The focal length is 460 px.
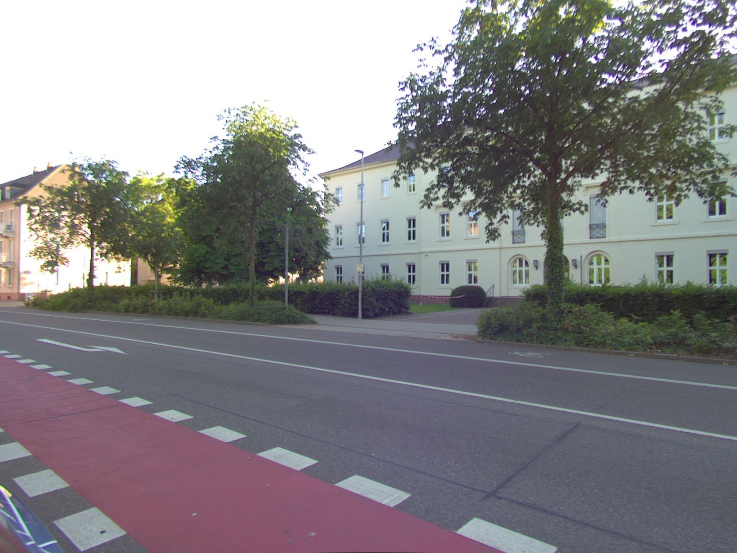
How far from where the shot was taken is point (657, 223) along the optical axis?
28.4 metres

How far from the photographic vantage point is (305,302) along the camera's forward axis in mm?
26490

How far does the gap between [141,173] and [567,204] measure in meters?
46.1

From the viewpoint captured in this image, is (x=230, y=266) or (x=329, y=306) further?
(x=230, y=266)

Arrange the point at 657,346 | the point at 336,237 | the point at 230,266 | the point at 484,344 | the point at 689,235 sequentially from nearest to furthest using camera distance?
the point at 657,346 → the point at 484,344 → the point at 689,235 → the point at 230,266 → the point at 336,237

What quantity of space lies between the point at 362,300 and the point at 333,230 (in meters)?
24.6

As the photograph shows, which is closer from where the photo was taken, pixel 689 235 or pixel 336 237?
pixel 689 235

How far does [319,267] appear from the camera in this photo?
35278 mm

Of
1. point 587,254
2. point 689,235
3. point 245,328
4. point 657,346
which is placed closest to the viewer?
point 657,346

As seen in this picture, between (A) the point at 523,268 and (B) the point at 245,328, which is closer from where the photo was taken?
(B) the point at 245,328

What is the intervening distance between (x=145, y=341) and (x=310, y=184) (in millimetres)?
11542

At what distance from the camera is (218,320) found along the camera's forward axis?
21.8m

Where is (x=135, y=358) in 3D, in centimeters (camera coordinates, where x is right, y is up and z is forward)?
(-477, -164, 948)

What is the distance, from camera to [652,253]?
2853 centimetres

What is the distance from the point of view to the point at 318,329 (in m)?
18.3

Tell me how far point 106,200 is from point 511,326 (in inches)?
1151

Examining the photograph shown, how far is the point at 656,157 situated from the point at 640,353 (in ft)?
17.2

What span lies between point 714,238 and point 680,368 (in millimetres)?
22958

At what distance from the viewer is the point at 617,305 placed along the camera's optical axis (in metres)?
16.4

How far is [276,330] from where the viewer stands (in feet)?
58.6

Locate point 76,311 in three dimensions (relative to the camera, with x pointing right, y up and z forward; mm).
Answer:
(-19227, -2210, 30542)

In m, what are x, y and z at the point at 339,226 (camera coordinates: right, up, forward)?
(-3.00, 5.05, 47.38)

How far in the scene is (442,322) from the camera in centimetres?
2212
